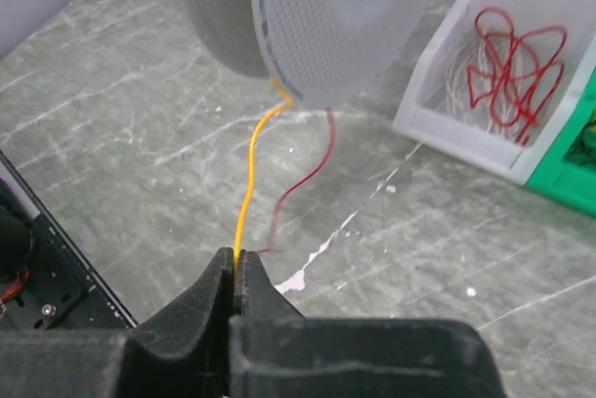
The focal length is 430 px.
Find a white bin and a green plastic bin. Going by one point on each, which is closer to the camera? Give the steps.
White bin: at (574, 1), depth ≈ 37.2 cm
Green plastic bin: at (569, 180), depth ≈ 33.0 cm
Comparison: 33.0 < 37.2
Closer to the camera: green plastic bin
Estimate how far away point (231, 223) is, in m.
0.417
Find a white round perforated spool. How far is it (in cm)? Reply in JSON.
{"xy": [335, 30], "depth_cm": 26.4}
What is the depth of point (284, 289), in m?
0.382
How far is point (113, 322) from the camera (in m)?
0.401
